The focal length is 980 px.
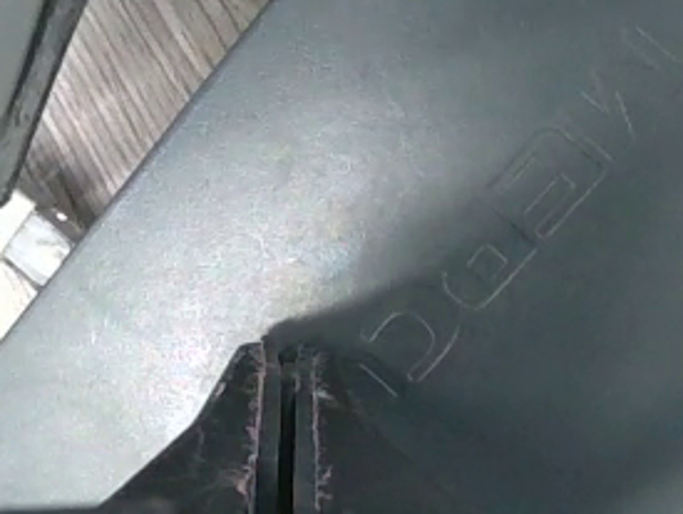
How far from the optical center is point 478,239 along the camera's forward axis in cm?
14.6

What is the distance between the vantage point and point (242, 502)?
3.40 inches

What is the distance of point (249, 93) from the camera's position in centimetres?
15.0

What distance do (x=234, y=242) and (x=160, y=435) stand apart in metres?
0.034

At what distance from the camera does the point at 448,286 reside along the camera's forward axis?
0.484 ft

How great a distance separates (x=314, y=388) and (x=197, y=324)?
0.112 ft

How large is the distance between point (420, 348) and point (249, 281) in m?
0.029

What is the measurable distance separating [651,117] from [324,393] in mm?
63

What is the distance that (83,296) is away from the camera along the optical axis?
0.156 metres

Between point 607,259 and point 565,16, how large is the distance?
3.6cm

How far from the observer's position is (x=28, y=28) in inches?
4.81

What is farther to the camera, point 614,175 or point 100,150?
point 100,150

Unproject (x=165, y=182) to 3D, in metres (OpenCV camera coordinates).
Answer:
(-0.028, -0.012, 0.153)

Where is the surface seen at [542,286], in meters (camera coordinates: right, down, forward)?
(0.030, 0.004, 0.146)

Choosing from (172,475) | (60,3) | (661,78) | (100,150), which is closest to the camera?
(172,475)

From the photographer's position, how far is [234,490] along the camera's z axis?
9.0 cm

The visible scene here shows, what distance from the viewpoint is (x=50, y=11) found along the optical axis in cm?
12.0

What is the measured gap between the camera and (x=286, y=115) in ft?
0.491

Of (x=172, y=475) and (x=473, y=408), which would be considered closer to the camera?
(x=172, y=475)

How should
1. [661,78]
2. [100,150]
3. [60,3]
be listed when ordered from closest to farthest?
[60,3]
[661,78]
[100,150]

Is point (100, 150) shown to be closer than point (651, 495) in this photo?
No

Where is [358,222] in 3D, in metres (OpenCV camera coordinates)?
(0.003, -0.005, 0.149)

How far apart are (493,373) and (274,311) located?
3.5 cm
